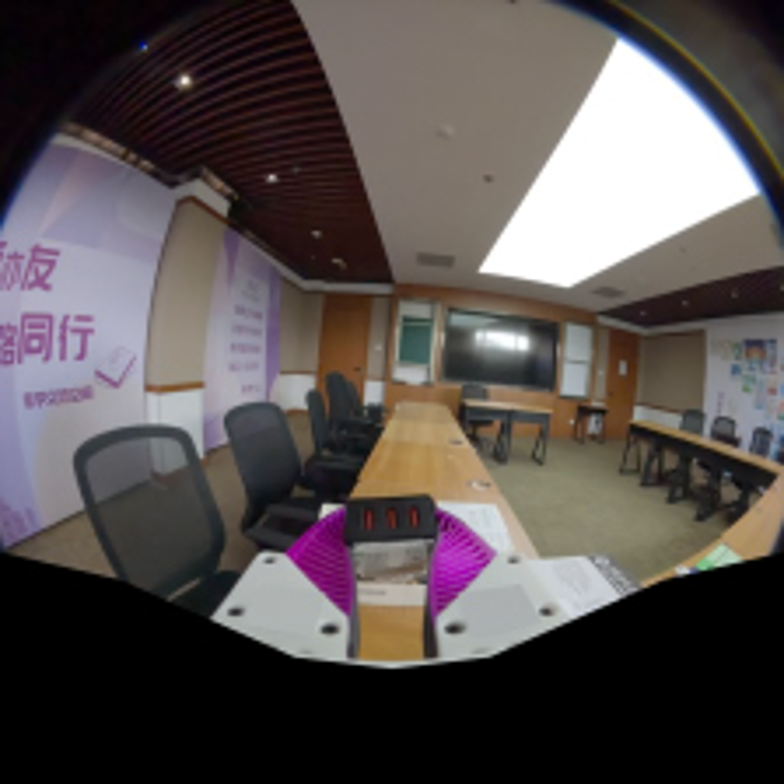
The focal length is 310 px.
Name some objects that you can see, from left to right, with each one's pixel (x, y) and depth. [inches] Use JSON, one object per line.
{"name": "purple banner", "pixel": [243, 344], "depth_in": 136.6}
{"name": "black mesh office chair", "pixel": [264, 449], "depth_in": 48.4}
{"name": "brown wooden door", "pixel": [344, 327], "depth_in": 226.8}
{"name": "black mesh office chair", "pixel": [344, 421], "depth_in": 89.5}
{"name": "black mesh office chair", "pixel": [351, 449], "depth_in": 83.4}
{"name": "black mesh office chair", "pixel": [369, 411], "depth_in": 111.3}
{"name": "green chalkboard", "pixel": [418, 334], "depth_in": 219.8}
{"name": "black mesh office chair", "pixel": [470, 421], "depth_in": 168.0}
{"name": "large black display screen", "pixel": [484, 348], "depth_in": 215.7}
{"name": "white paper sheet", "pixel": [484, 519], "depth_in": 29.5}
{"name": "black-legged wooden desk", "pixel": [505, 414], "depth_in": 145.5}
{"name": "white paper sheet", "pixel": [575, 582], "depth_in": 16.6}
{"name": "black-legged wooden desk", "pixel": [586, 411], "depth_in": 205.1}
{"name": "brown wooden door", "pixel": [621, 390], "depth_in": 214.6}

